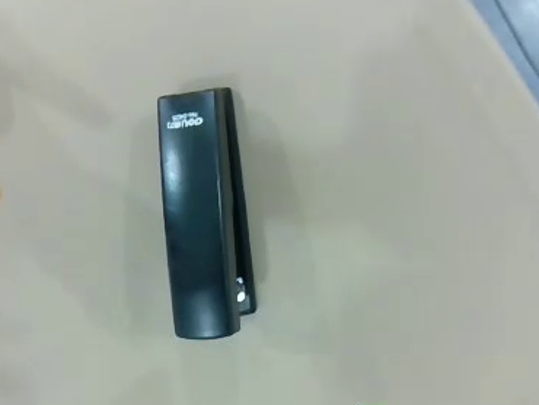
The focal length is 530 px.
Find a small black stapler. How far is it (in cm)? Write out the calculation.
Location: (206, 210)
Opposite edges: (193, 91), (217, 338)
Apparent span = √((217 − 193)² + (338 − 91)²) = 248 px
Actual span ≈ 11.0 cm
Distance = focal length × actual span / apparent span = 530 × 11.0 / 248 = 23.5 cm
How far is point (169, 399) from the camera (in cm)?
31.8
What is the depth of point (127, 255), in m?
0.294
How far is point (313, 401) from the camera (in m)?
0.297
